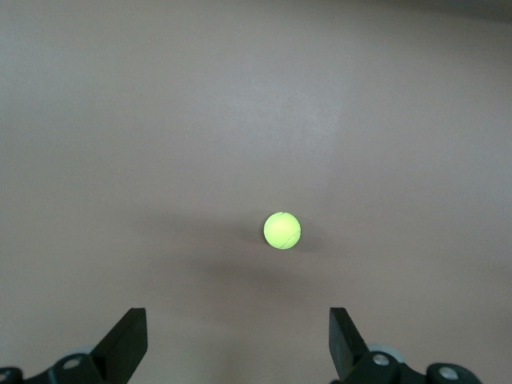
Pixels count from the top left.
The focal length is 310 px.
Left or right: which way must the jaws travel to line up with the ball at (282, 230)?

Right.

